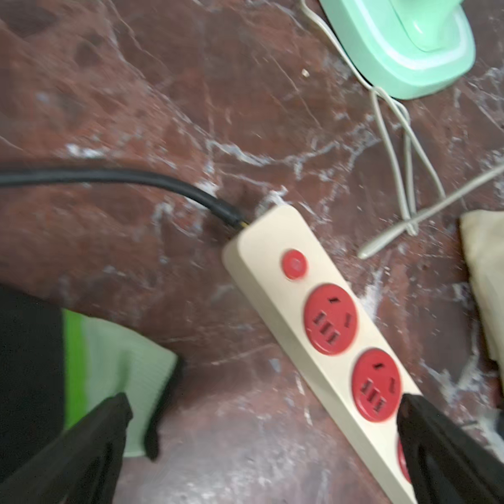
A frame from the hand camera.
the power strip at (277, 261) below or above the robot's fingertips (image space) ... above
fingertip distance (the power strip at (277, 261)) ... 0.074 m
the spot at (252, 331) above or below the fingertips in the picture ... above
